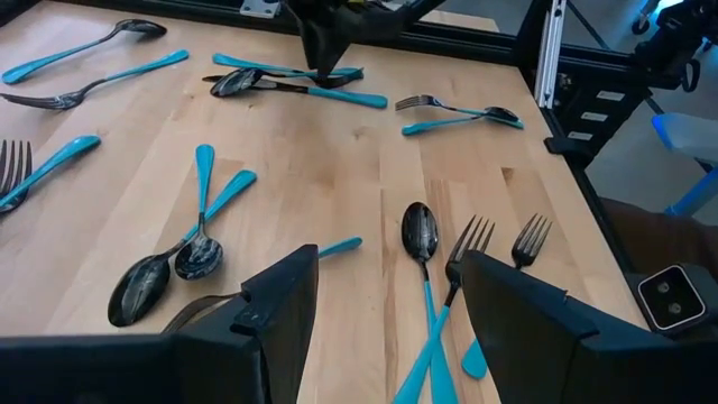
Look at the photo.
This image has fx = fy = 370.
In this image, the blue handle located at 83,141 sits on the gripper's left.
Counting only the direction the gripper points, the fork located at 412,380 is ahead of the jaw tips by ten centimetres.
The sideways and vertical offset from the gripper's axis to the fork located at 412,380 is two centimetres right and fifteen centimetres down.
